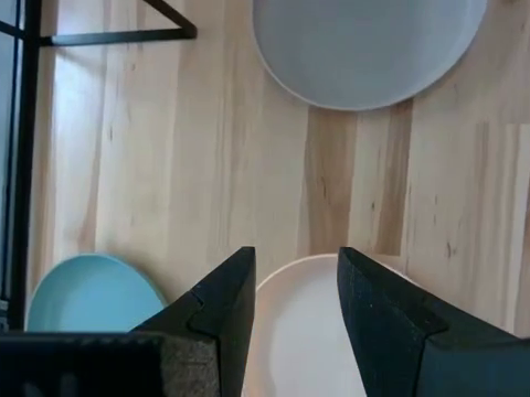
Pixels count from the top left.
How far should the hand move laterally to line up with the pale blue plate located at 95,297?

200 mm to the left

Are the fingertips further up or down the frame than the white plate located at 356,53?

down

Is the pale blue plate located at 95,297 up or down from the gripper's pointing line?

down

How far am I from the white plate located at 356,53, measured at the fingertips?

257 mm

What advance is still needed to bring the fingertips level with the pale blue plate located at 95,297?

233 mm

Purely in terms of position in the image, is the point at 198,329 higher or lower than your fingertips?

lower

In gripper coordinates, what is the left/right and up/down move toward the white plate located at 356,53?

65 mm to the right, 71 mm up

